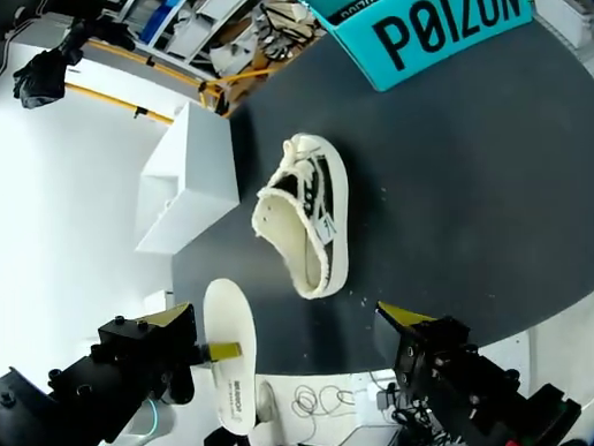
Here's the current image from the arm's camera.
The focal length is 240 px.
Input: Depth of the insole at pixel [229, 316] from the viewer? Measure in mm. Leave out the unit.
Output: 312
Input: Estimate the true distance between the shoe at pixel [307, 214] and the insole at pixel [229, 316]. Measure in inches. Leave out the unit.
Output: 6.9
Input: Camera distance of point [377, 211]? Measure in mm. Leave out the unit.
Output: 336
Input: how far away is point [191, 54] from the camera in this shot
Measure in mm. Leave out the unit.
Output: 1748
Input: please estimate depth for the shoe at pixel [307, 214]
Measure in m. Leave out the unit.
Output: 0.299
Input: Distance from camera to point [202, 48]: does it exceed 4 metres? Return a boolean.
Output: False
